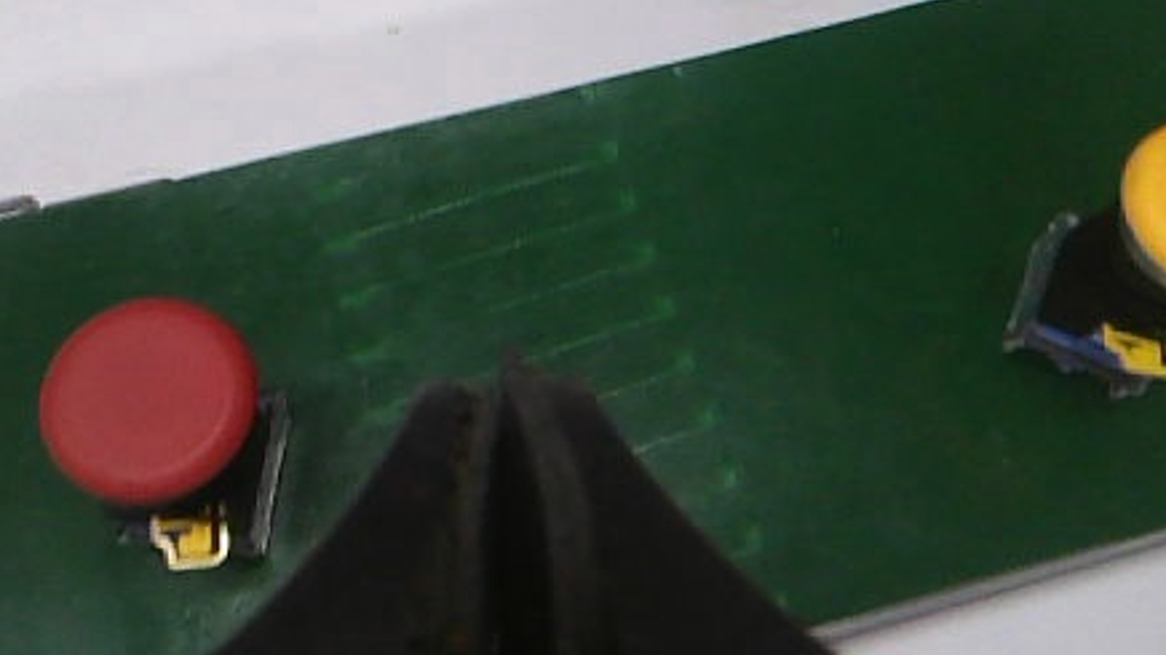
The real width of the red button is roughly 0.041 m.
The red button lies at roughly 0.258 m from the camera.
